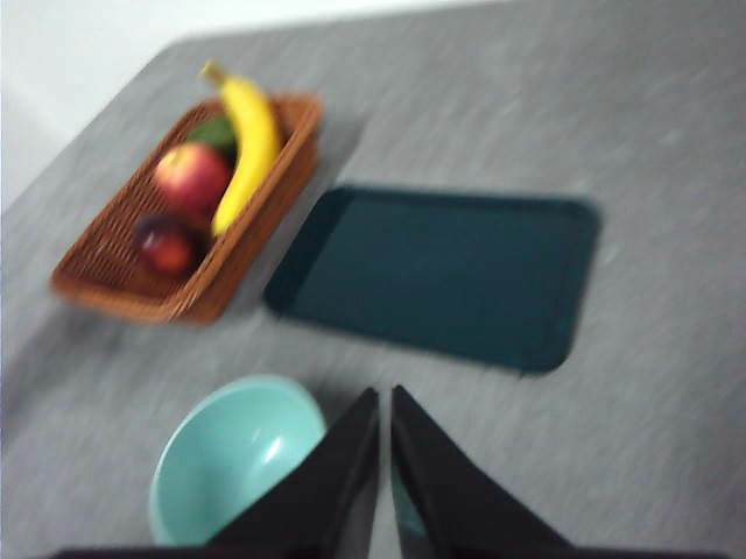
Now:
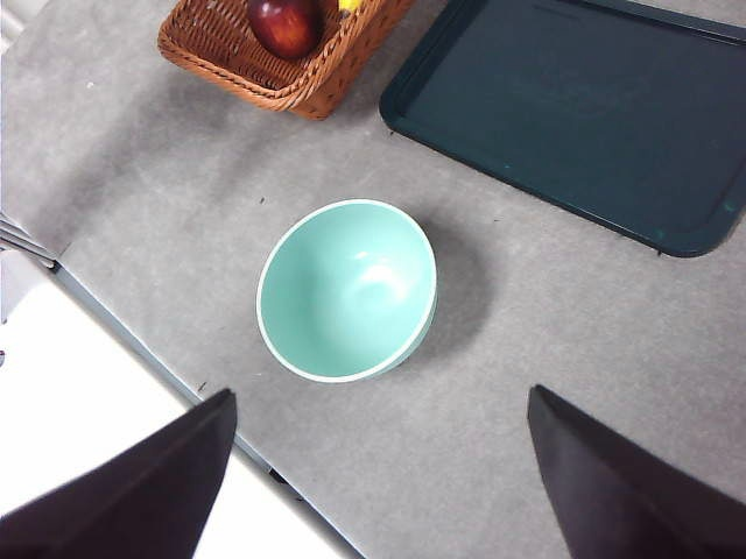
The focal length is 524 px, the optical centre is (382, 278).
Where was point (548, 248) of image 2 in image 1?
[430, 390]
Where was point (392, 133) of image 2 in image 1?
[279, 320]
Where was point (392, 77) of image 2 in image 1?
[273, 274]
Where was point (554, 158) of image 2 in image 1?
[418, 313]
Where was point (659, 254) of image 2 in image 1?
[522, 374]
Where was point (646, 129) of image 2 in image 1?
[484, 276]
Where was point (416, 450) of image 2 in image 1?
out of view
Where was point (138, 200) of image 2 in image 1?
[31, 435]
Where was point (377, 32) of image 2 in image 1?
[254, 241]
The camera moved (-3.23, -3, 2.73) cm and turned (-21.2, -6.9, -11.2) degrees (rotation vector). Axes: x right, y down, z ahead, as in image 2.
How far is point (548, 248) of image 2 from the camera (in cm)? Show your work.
Same point in image 1: (430, 390)
Lens distortion: small
Without the rotation = (430, 390) rotated by (21.2, 6.9, 11.2) degrees = (490, 209)
Parallax in x = 490 - 548 = -58 px
Pixels from centre = 490 - 382 = 108 px
Depth = (focal length * move right - pixels from centre * move ahead) / parallax = (524 * (-3.23) - 108 * 2.73) / (-58) = (-1692.52 - 294.84) / (-58) = -1987.36 / (-58) = 34.3 cm
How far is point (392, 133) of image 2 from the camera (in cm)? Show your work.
Same point in image 1: (279, 320)
Lens distortion: small
Without the rotation = (279, 320) rotated by (21.2, 6.9, 11.2) degrees = (354, 108)
Parallax in x = 354 - 392 = -38 px
Pixels from centre = 354 - 382 = -28 px
Depth = (focal length * move right - pixels from centre * move ahead) / parallax = (524 * (-3.23) - (-28) * 2.73) / (-38) = (-1692.52 - (-76.44)) / (-38) = -1616.08 / (-38) = 42.5 cm
